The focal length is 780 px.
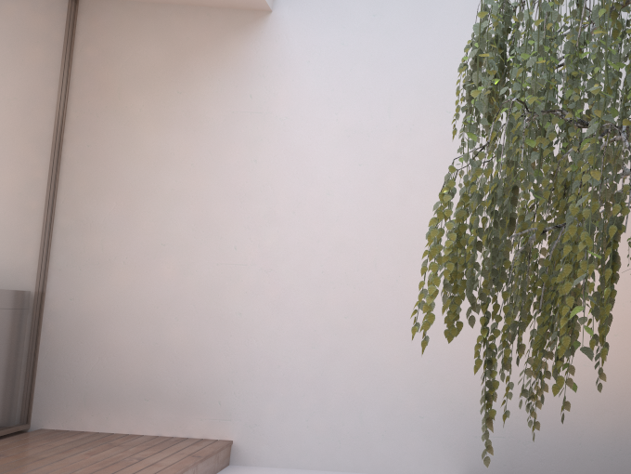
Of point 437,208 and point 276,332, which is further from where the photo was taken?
point 276,332

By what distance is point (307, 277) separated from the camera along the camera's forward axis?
14.9 ft

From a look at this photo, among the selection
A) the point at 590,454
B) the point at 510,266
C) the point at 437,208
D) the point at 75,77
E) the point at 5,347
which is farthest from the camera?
the point at 75,77

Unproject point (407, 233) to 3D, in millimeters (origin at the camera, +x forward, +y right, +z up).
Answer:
(4473, 527, 19)

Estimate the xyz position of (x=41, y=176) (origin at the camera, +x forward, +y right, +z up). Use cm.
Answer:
(470, -147, 32)

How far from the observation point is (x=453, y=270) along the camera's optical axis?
5.57 feet

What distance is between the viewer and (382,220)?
451 cm

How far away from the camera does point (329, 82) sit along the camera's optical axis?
4642 mm

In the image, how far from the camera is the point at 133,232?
15.6ft

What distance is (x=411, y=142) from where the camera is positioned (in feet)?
14.8

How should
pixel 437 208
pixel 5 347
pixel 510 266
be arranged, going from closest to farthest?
pixel 437 208
pixel 510 266
pixel 5 347

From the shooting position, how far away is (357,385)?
4.44 m

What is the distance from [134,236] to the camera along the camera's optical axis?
4.75 meters

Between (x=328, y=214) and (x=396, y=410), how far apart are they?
119cm

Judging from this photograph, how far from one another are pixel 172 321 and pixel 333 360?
0.94 m

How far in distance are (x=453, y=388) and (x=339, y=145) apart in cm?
155

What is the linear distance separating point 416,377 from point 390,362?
174 millimetres

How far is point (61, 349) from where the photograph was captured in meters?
4.76

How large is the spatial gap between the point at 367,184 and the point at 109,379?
1.80 metres

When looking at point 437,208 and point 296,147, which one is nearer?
point 437,208

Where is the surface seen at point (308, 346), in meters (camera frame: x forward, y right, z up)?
(4.51, -0.02, -0.62)

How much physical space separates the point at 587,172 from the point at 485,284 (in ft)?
1.26

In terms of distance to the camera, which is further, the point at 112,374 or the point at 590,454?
the point at 112,374
